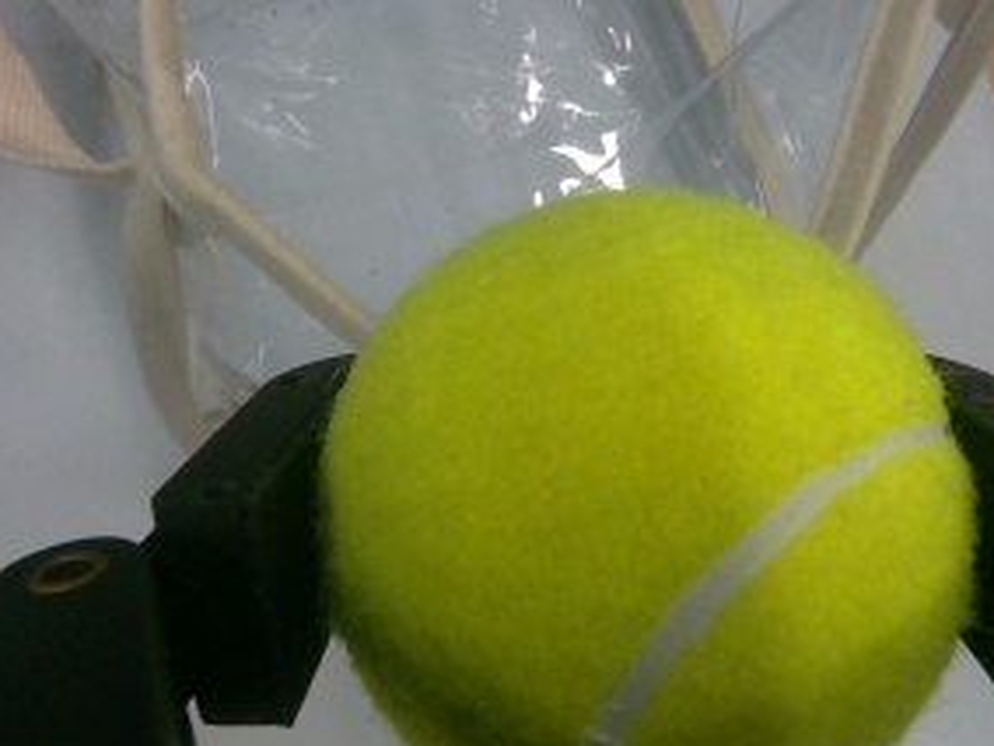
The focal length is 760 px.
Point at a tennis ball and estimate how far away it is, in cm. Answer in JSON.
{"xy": [649, 485], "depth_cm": 6.5}
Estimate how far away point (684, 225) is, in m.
0.080
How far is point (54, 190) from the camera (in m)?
0.318
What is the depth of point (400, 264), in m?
0.315
